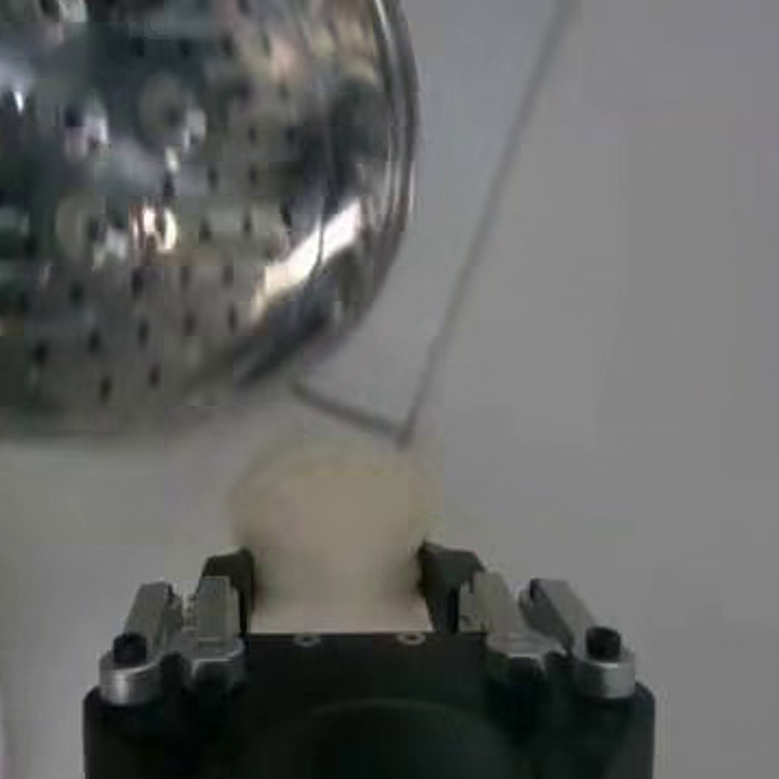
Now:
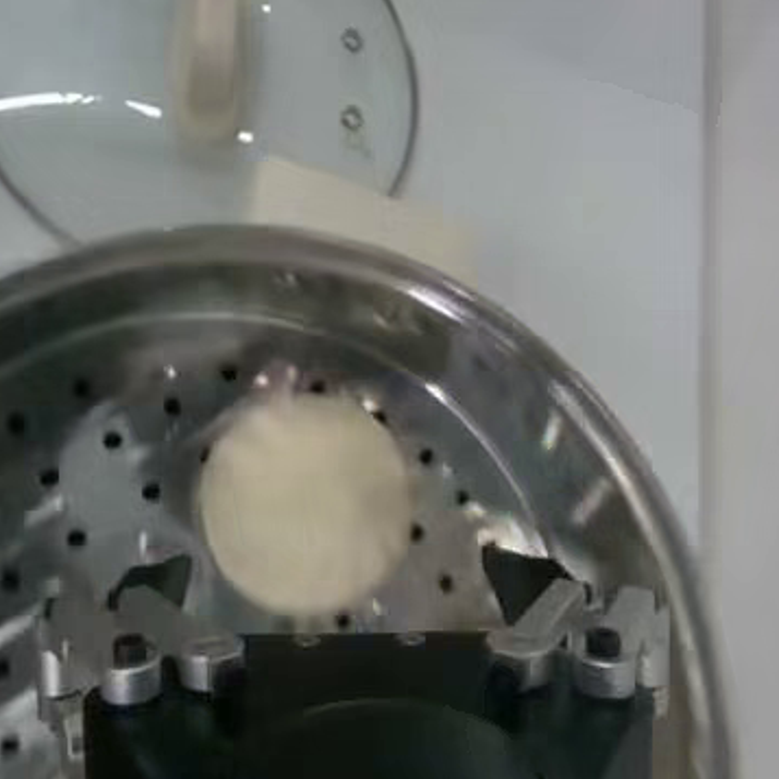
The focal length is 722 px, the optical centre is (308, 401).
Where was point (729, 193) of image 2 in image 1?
[545, 122]
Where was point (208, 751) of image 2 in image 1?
on the gripper
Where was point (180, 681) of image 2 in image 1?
on the gripper
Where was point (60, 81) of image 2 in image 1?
out of view
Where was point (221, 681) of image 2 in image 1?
on the gripper
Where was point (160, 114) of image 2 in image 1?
out of view
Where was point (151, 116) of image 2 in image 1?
out of view
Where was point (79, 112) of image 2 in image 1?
out of view
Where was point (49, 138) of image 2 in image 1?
out of view
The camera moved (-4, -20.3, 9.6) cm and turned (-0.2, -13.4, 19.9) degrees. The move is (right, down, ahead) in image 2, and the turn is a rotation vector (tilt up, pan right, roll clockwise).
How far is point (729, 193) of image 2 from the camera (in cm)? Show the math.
Match in image 1: (545, 122)
Lens distortion: small
With the camera's turn undone = (545, 122) rotated by (0.2, 13.4, -19.9) degrees = (621, -8)
Disparity in y = -8 - 193 = -201 px
Pixels from centre = -8 - 401 = -409 px
Depth = (focal length · move down - pixels from centre · move ahead) / disparity = (722 · (-20.3) - (-409) · 9.6) / (-201) = (-14656.6 - (-3926.4)) / (-201) = -10730.2 / (-201) = 53.4 cm
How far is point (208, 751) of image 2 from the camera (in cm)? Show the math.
Match in image 1: it moves with the camera, so can't triangulate
Estimated depth ≈ 13.1 cm
